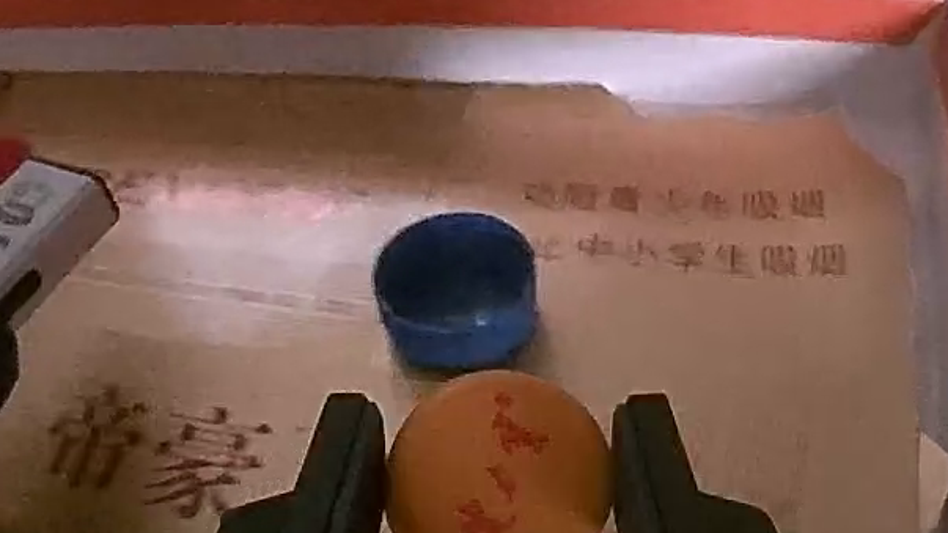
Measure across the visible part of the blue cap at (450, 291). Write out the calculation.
Real span ≈ 3.0 cm
Endpoints: (374, 291), (535, 291)
Apparent span = 535 - 374 = 161 px
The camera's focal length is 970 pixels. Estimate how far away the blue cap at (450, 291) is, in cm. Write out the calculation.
Distance = focal length · real span / apparent span = 970 · 3.0 / 161 = 18.1 cm
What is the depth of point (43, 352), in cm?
19.2
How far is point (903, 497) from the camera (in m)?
0.15
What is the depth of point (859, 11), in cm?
19.8
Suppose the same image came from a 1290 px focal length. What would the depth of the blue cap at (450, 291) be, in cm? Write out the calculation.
Distance = focal length · real span / apparent span = 1290 · 3.0 / 161 = 24.0 cm
